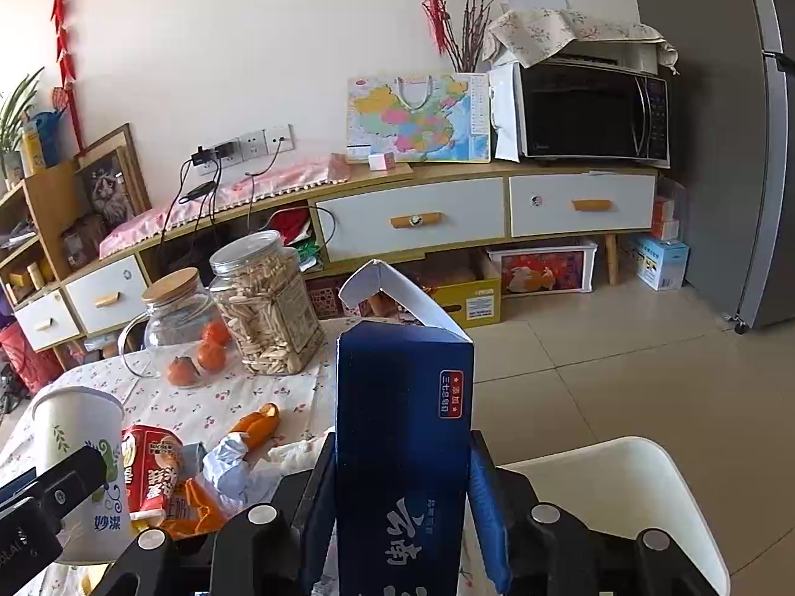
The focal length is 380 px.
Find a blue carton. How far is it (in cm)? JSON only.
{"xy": [404, 377], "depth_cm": 10.4}
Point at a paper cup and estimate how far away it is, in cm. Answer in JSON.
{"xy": [94, 414], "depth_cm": 12.8}
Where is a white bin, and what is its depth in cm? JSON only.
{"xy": [622, 485], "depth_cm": 35.8}
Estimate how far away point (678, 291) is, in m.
1.010
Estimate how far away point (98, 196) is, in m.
0.945
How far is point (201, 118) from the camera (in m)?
0.905
